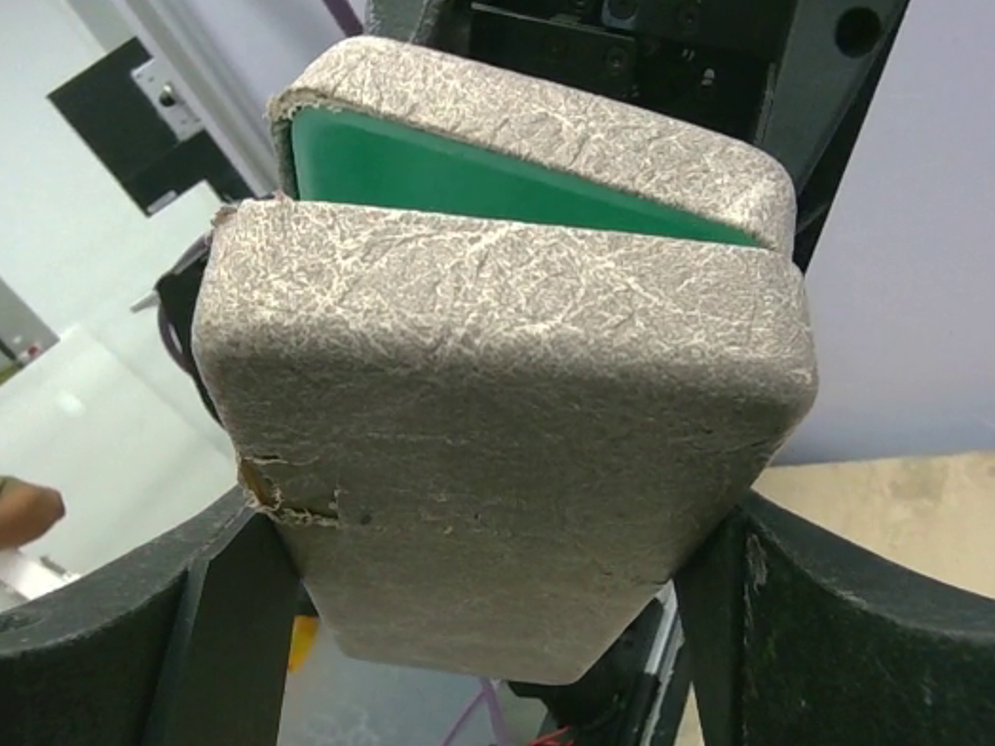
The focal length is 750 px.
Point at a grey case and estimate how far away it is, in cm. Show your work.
Pixel: (492, 422)
Opposite edges: (199, 300), (770, 457)
Size in the image = √((770 - 199)² + (457 - 300)²) = 592 px
Actual size ≈ 6.7 cm
Distance from the camera = focal length · actual size / size in the image = 750 · 6.7 / 592 = 8.5 cm
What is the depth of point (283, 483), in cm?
10.2
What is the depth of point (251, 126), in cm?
76.3
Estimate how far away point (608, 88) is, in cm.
17.6
